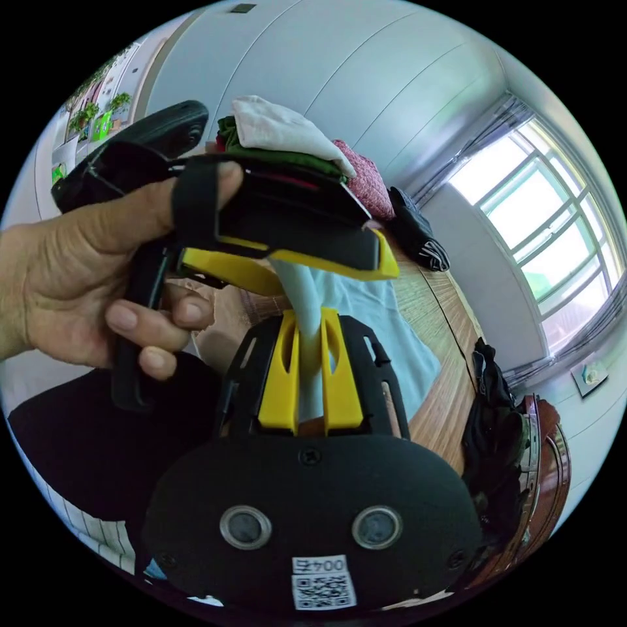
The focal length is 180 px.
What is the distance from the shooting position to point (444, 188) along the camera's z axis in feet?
4.677

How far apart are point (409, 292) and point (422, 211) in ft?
6.378

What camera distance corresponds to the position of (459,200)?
1349 mm

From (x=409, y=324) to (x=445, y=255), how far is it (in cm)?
51.1

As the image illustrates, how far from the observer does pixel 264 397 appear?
6.7 centimetres

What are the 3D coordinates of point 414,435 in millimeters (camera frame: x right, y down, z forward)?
(199, 233, 280)

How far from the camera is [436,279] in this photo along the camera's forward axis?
2.606 ft

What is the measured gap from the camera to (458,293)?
1038mm

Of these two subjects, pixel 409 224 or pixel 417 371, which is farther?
pixel 409 224

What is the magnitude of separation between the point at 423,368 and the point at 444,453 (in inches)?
10.64

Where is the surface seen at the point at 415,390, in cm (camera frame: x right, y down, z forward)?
(17.8, 12.6, 27.2)

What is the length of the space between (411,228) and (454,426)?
28.01 inches

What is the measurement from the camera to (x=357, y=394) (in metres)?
0.069

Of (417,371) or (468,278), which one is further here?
(468,278)

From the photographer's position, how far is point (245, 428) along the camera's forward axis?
2.20 inches

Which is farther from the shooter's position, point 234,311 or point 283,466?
point 234,311

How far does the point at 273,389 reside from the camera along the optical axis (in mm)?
70

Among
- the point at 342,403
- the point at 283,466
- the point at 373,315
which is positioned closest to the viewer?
the point at 283,466

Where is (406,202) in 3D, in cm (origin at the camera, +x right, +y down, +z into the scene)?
(43.5, -54.1, 68.4)

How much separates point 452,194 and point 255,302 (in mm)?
2405

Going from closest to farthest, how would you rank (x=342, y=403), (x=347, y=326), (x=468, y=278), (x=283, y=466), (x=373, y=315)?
(x=283, y=466), (x=342, y=403), (x=347, y=326), (x=373, y=315), (x=468, y=278)

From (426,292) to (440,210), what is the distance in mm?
1773

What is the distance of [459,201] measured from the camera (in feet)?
4.430
